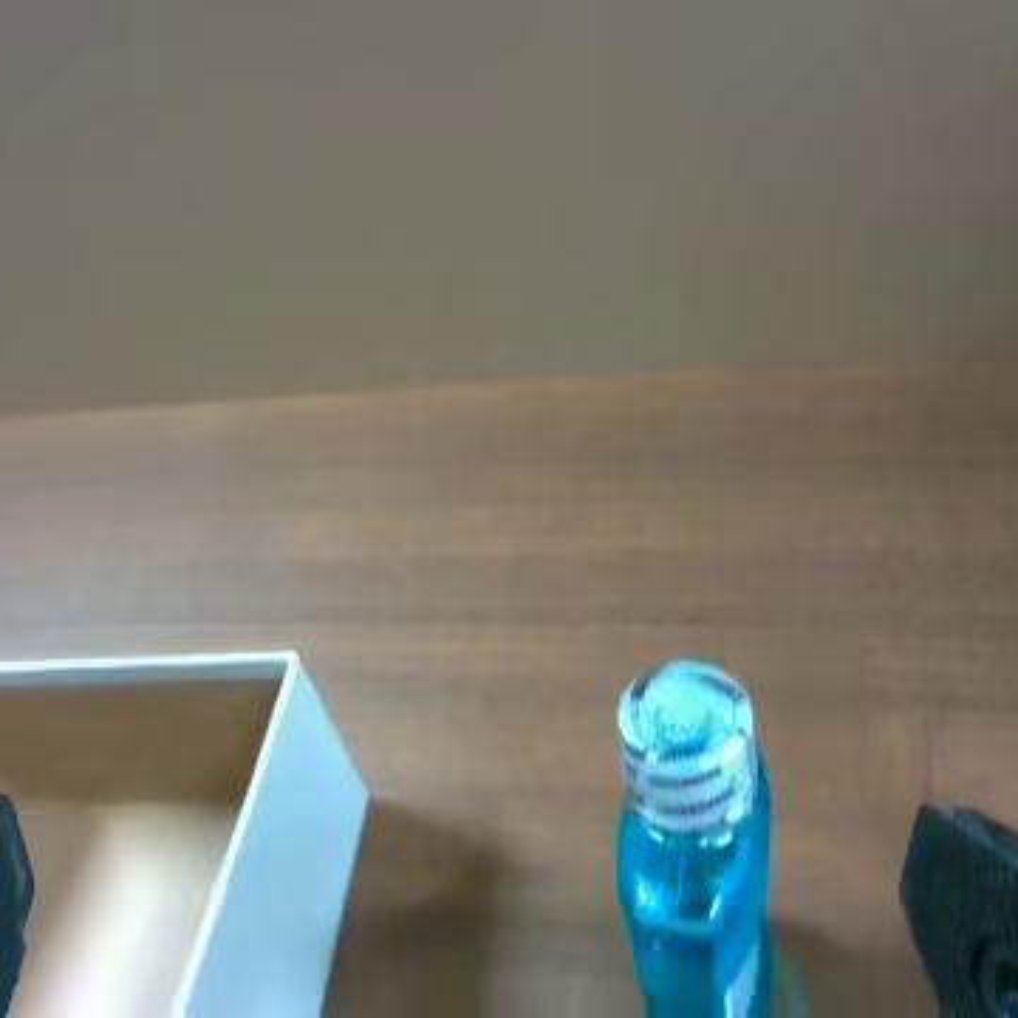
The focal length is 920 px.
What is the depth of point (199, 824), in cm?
41.9
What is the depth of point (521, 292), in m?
0.60
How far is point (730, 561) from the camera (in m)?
0.48
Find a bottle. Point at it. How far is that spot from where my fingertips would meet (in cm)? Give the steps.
Where the fingertips would meet: pixel (487, 843), depth ≈ 9.5 cm
Bottle: pixel (697, 776), depth ≈ 20.5 cm
Ahead = object depth - fingertip depth = 20.5 - 9.5 = 11.0 cm
Right of the fingertips ≈ 4.7 cm
Down from the fingertips ≈ 2.6 cm
Distance = sqrt(ahead^2 + right^2 + down^2) = sqrt(11.0^2 + 4.7^2 + 2.6^2) = 12.2 cm
